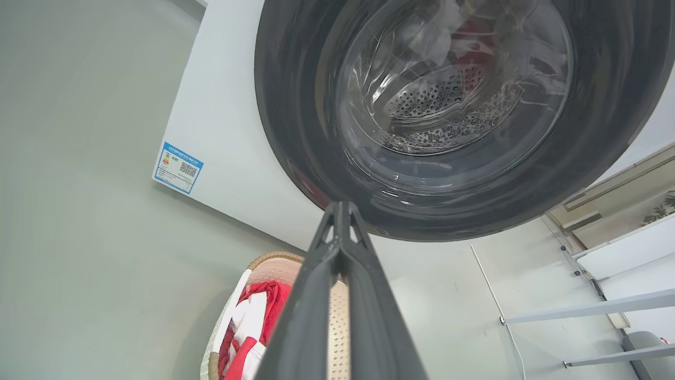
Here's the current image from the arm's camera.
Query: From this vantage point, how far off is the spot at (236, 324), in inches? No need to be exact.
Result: The spot at (236, 324) appears at a camera distance of 16 inches.
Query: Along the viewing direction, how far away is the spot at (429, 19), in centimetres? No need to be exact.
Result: The spot at (429, 19) appears at a camera distance of 28 centimetres.
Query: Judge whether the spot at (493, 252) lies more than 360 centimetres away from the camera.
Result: Nope
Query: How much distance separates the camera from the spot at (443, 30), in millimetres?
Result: The spot at (443, 30) is at a depth of 298 millimetres.
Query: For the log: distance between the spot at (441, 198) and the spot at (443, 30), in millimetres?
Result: The real-world distance between the spot at (441, 198) and the spot at (443, 30) is approximately 257 millimetres.
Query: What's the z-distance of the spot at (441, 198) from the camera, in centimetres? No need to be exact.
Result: Relative to the camera, the spot at (441, 198) sits at a depth of 45 centimetres.
